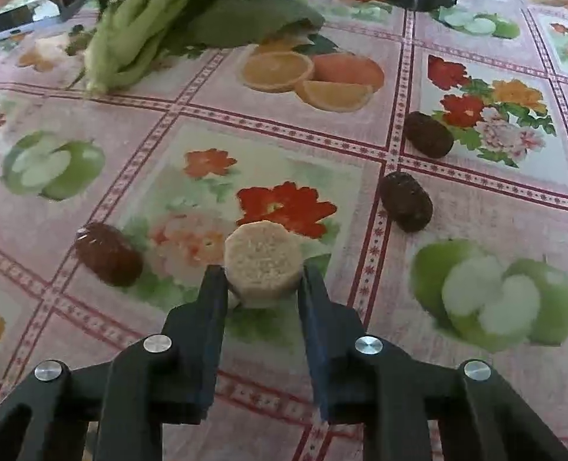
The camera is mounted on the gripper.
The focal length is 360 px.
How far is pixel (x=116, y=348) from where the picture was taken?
roughly 0.125 meters
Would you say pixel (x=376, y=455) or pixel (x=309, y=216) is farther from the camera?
pixel (x=309, y=216)
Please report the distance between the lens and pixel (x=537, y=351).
roughly 0.115 meters
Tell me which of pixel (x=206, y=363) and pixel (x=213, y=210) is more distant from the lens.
pixel (x=213, y=210)
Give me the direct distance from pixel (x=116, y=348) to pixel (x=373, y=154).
roughly 0.144 meters
